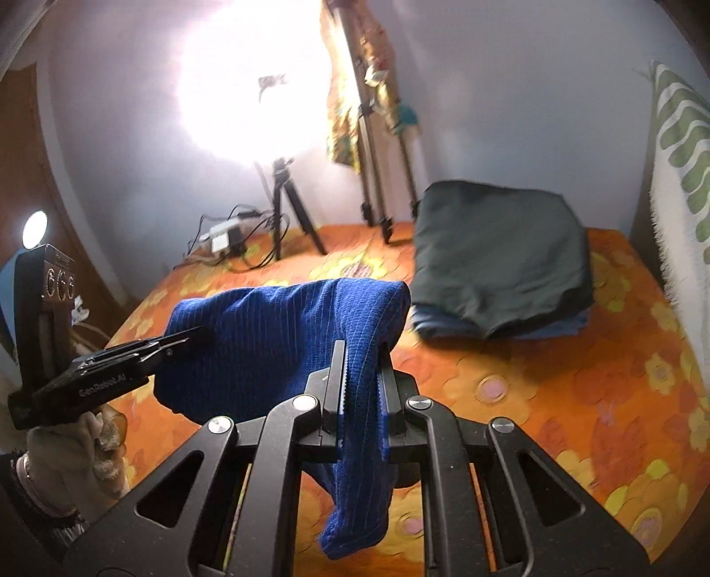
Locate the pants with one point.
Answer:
(284, 337)

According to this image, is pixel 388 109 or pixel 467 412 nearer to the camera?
pixel 467 412

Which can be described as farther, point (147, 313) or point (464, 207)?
point (147, 313)

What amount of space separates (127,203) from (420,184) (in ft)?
3.783

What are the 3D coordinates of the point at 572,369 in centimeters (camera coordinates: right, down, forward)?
(24.7, 10.2, 22.8)

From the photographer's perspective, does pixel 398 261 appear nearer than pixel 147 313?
Yes

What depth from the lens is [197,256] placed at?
2.335 feet

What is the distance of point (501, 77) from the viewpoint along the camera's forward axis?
12.91 inches

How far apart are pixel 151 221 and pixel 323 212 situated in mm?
770

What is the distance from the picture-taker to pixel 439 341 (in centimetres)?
31.3

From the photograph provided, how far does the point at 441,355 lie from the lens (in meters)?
0.297

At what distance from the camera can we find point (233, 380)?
0.156m

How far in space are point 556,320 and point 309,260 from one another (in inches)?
17.02

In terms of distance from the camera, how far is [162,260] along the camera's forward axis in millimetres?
976

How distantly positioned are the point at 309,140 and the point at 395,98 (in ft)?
0.708

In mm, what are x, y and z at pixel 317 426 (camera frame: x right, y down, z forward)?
(-11, 42, 69)

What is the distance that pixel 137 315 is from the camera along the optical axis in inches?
21.58

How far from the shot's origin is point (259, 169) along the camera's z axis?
0.585 m
